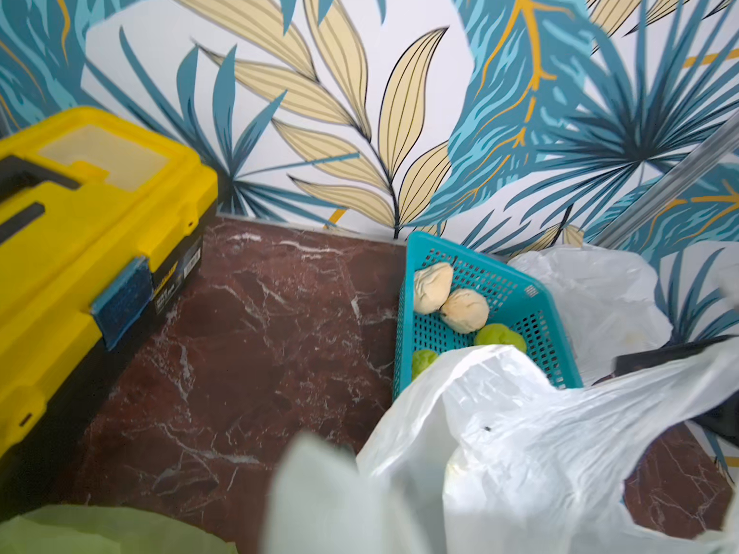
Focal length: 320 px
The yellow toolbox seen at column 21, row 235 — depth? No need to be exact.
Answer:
21 cm
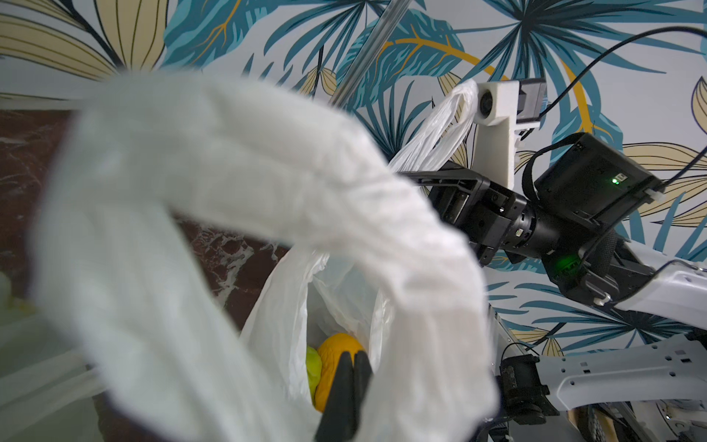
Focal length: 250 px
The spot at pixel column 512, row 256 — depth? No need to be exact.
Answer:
27 cm
